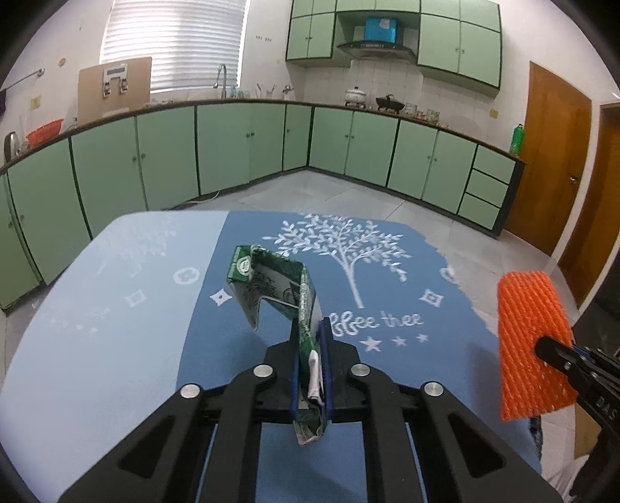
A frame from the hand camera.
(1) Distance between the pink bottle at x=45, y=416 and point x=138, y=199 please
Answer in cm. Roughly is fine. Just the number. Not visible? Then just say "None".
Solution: None
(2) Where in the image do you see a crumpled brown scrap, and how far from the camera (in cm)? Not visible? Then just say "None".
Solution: None
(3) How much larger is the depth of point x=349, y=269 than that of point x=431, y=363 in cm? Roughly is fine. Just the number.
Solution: 10
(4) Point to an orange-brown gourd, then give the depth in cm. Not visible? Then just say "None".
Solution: None
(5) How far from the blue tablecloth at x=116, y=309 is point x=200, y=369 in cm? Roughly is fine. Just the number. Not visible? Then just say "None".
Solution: 13
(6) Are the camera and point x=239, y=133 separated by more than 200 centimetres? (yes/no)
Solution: No
